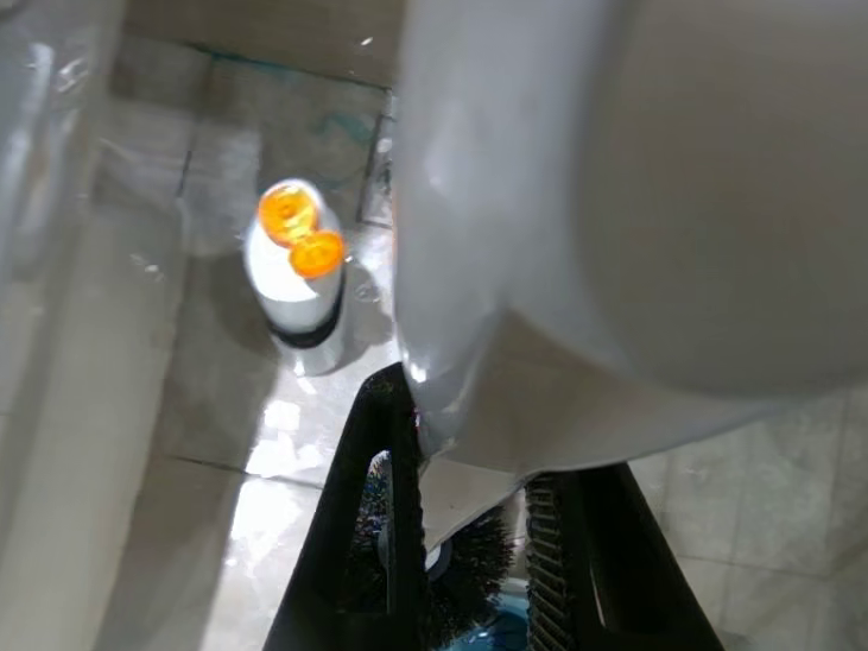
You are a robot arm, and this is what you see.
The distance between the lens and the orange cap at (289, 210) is 41.6 cm.
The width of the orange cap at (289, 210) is 3.1 cm.
